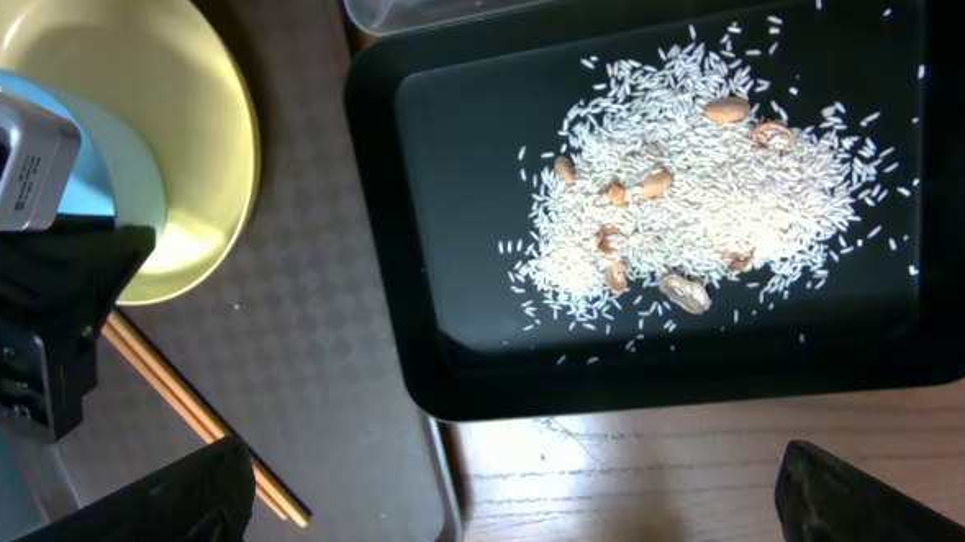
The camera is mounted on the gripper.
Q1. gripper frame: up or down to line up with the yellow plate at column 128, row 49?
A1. up

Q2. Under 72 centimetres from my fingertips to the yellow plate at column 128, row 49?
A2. yes

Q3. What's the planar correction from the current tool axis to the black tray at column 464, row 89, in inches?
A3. left 0.9 inches / up 2.1 inches

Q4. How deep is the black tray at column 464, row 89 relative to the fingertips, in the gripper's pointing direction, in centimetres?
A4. 21.4 centimetres

